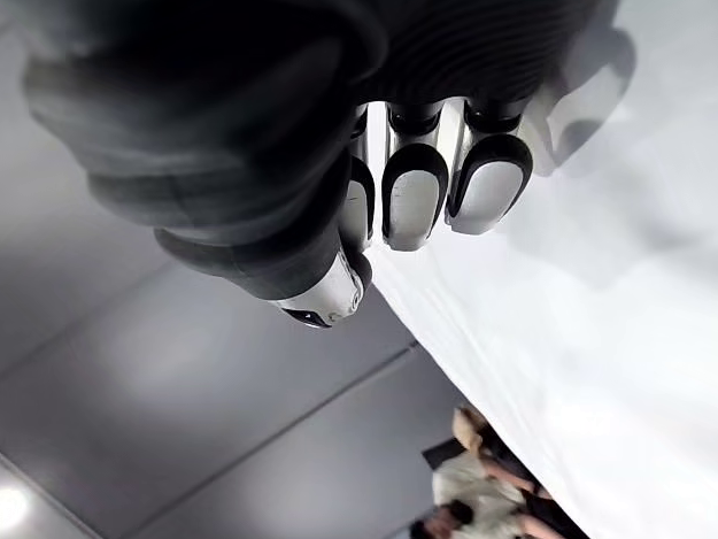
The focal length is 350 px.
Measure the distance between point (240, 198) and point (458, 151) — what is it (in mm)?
85

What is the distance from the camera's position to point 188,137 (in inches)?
1.84

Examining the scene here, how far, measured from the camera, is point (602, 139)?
0.373 feet

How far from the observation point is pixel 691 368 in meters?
0.13

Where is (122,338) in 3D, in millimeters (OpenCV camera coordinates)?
(-790, 230, 1130)

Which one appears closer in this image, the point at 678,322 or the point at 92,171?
the point at 92,171

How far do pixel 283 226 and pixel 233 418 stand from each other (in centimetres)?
138.9

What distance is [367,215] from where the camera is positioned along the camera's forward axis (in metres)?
0.11

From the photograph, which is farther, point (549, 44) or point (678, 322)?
point (678, 322)

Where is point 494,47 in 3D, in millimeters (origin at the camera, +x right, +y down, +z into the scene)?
(29, -48, 77)

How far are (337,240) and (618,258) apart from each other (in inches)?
4.52

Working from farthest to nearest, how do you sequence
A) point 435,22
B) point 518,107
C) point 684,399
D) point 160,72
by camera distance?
point 684,399, point 518,107, point 435,22, point 160,72

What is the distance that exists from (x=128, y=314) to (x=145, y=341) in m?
0.11

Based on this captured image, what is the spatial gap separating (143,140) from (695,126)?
0.12 m

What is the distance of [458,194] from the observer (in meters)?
0.12

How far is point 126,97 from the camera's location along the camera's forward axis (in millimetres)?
43

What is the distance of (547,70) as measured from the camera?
0.10 meters

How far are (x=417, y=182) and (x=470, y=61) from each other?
0.03 m

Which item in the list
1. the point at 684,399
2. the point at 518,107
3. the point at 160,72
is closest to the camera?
the point at 160,72

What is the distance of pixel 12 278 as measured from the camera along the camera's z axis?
1.04 meters

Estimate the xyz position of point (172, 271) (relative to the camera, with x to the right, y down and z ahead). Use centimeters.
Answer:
(-60.6, 0.7, 111.6)

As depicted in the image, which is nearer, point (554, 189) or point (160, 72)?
point (160, 72)

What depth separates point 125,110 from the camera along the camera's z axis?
4.4cm
